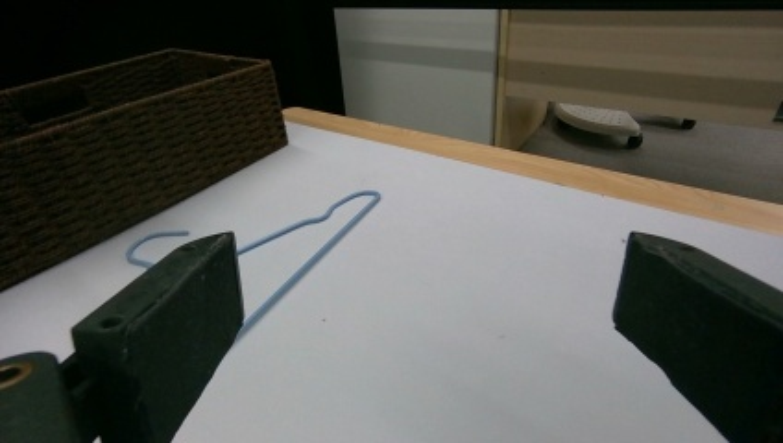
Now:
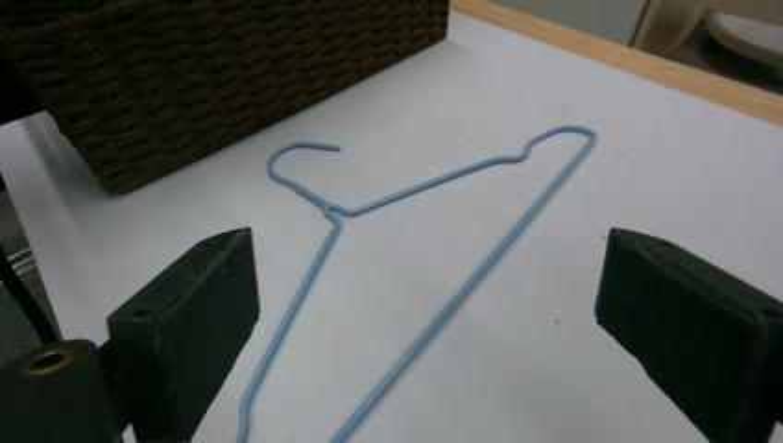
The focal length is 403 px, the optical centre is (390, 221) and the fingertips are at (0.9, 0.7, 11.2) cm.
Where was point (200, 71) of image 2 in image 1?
[63, 188]
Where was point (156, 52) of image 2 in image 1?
[22, 179]
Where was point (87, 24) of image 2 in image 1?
out of view
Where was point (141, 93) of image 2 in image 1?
[10, 209]
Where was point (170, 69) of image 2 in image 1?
[36, 189]
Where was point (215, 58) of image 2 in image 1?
[76, 177]
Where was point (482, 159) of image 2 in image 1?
[294, 222]
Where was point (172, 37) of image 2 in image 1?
[36, 167]
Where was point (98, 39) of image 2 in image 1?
out of view
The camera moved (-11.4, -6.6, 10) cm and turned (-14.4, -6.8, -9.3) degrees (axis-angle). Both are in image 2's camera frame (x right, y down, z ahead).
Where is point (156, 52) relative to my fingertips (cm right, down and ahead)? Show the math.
In image 1: (22, 179)
Lens distortion: small
Without the rotation = (22, 179) rotated by (14.4, 6.8, 9.3) degrees = (97, 26)
Disparity in x = 97 - 156 = -59 px
Pixels from centre = 97 - 390 = -293 px
Depth = (focal length × move right - pixels from centre × move ahead) / disparity = (403 × (-11.4) - (-293) × 10) / (-59) = (-4594.2 - (-2930)) / (-59) = -1664.2 / (-59) = 28.2 cm
Right of the camera ≈ -16.7 cm
Down from the camera ≈ -11.9 cm
Offset = (right, down, depth) - fingertips = (-16.7, -11.9, 28.2) - (0.9, 0.7, 11.2) = (-17.6, -12.6, 17.0) cm
Between the fingers? no
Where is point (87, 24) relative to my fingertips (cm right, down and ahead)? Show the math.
In image 1: out of view, so can't triangulate
Depth by eye ≈ 24.3 cm
Right of the camera ≈ -18.5 cm
Down from the camera ≈ -12.0 cm
Offset = (right, down, depth) - fingertips = (-18.5, -12.0, 24.3) - (0.9, 0.7, 11.2) = (-19.4, -12.7, 13.1) cm
Between the fingers? no
